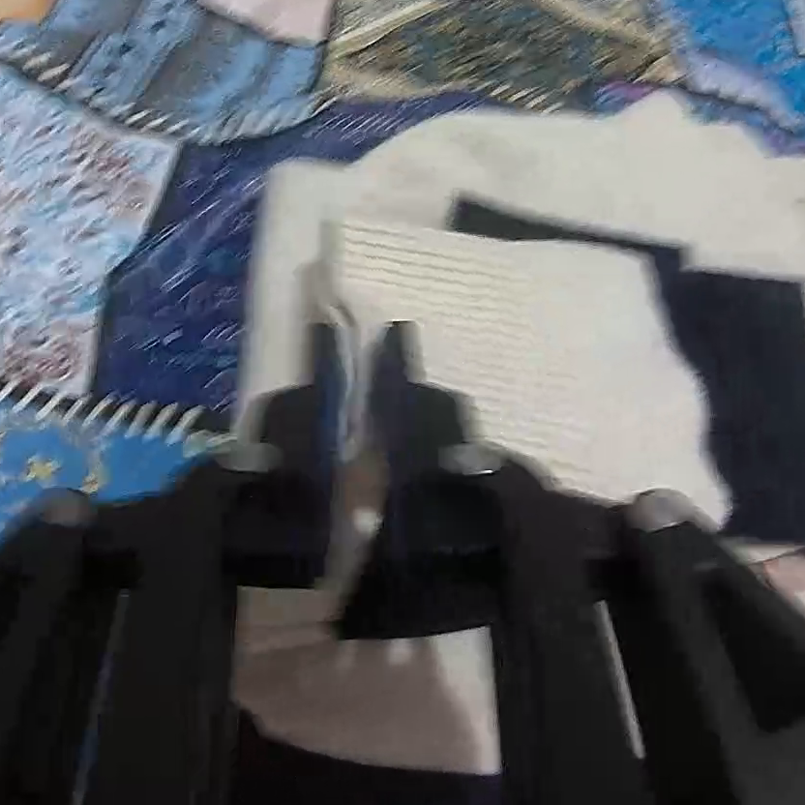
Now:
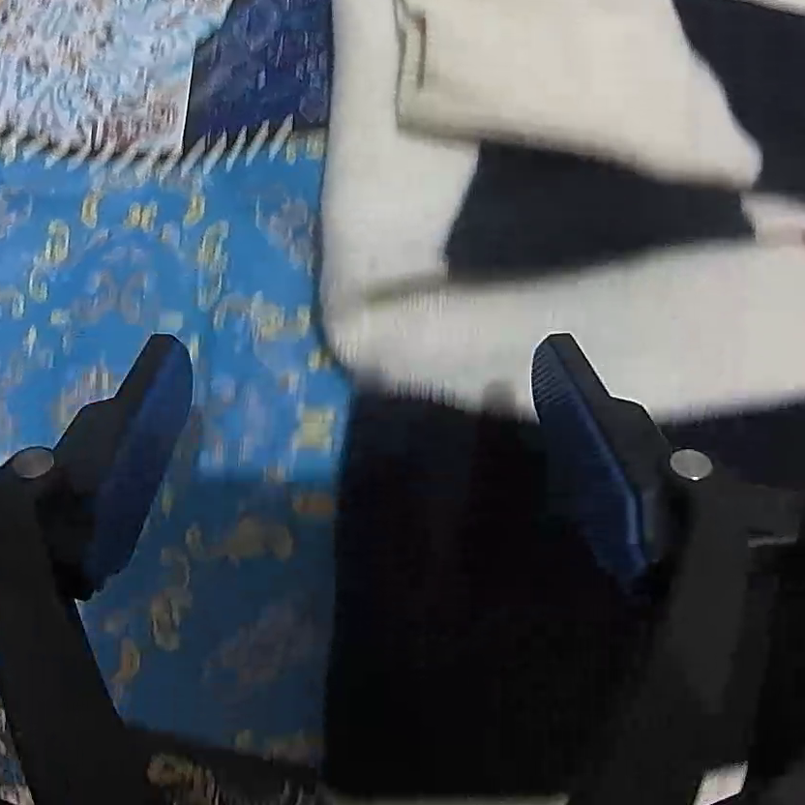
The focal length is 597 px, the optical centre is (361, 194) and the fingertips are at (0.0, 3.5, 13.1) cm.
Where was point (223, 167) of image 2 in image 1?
[126, 434]
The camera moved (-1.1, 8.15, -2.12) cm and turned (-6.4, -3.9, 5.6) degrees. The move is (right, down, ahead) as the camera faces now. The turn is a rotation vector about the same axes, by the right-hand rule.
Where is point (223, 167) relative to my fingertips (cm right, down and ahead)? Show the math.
Match in image 1: (126, 434)
Lens distortion: too large to triangulate
Depth ≈ 22.3 cm
Right of the camera = (x - centre x) * depth / focal length = (223 - 361) * 22.3 / 597 = -5.2 cm
Down from the camera = (y - centre y) * depth / focal length = (167 - 194) * 22.3 / 597 = -1.0 cm
Offset = (right, down, depth) - fingertips = (-5.2, -1.0, 22.3) - (0.0, 3.5, 13.1) = (-5.2, -4.5, 9.2) cm
Between the fingers? no
